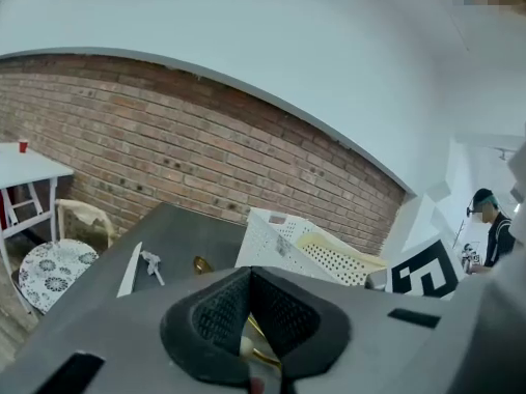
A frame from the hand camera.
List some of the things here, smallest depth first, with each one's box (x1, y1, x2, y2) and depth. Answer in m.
white plastic basket: [236, 208, 387, 286], 0.298 m
small white plastic object: [141, 251, 165, 286], 0.338 m
gold spoon: [193, 256, 281, 369], 0.428 m

